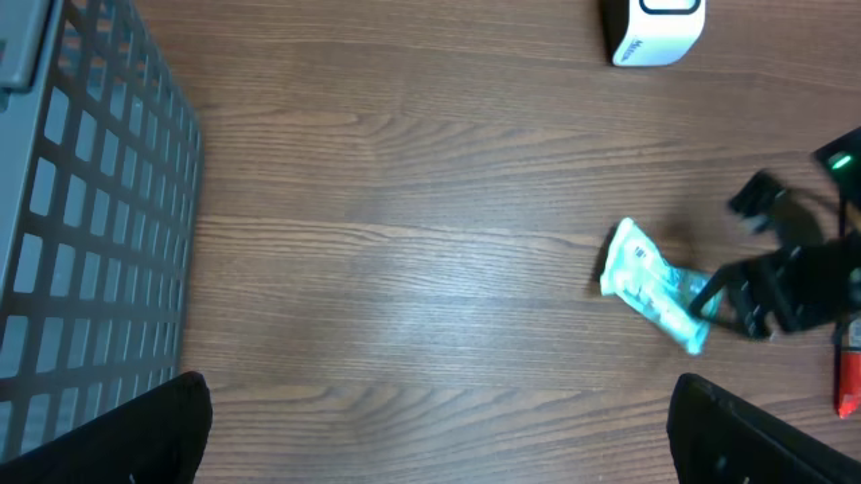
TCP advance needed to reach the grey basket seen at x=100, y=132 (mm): 177
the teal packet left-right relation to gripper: right
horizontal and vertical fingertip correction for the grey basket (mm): 189 to the left and 21 up
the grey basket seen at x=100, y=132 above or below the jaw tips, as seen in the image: above
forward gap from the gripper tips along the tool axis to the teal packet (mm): 318
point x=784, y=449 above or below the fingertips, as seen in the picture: below
